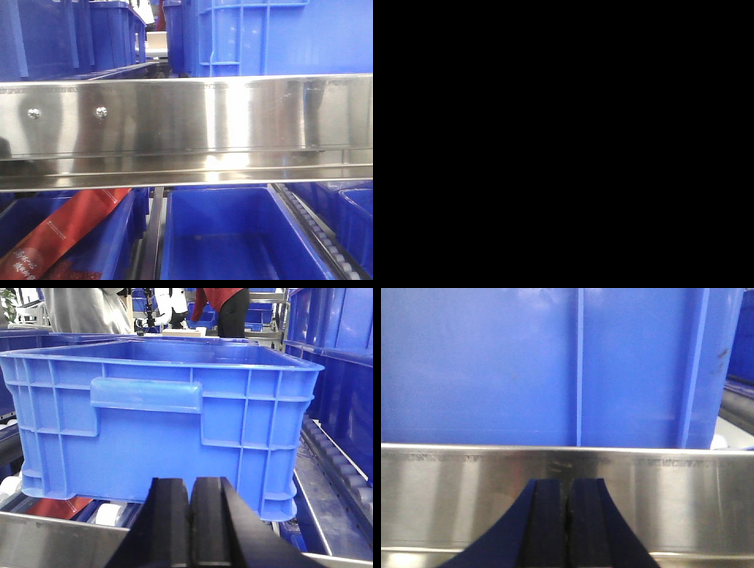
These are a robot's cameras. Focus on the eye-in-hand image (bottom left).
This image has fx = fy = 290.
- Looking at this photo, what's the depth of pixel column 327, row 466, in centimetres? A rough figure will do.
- 48 cm
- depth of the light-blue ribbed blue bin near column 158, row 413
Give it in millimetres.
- 275 mm
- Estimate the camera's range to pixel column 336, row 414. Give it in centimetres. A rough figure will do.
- 53 cm
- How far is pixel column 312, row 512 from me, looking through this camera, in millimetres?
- 293 mm
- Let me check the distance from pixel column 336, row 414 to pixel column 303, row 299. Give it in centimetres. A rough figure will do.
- 41 cm
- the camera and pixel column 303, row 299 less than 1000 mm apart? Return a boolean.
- true
